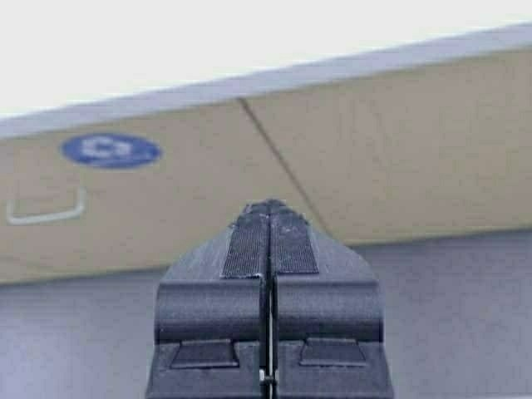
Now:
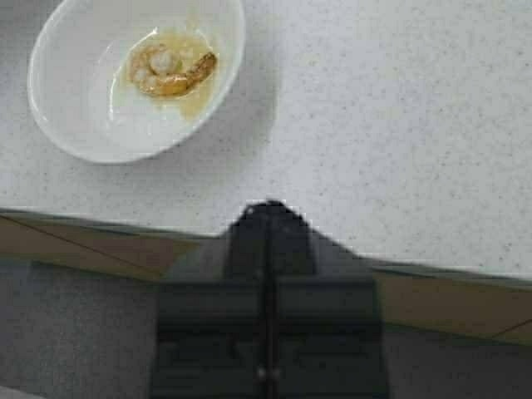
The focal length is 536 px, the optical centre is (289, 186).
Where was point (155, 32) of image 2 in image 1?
out of view
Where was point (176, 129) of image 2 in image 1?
out of view
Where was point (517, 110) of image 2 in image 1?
out of view
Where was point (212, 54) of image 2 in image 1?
out of view
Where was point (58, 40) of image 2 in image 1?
out of view
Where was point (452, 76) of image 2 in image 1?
out of view
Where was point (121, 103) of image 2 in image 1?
out of view
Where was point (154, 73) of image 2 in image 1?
out of view
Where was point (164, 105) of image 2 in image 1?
out of view
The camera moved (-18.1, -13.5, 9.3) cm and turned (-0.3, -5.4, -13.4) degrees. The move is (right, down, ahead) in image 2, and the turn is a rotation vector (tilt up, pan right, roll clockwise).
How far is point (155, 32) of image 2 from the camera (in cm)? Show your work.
Match in image 1: out of view, so can't triangulate
Depth ~ 37.3 cm
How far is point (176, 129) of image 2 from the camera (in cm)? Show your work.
Match in image 1: out of view, so can't triangulate
Depth ~ 34.3 cm
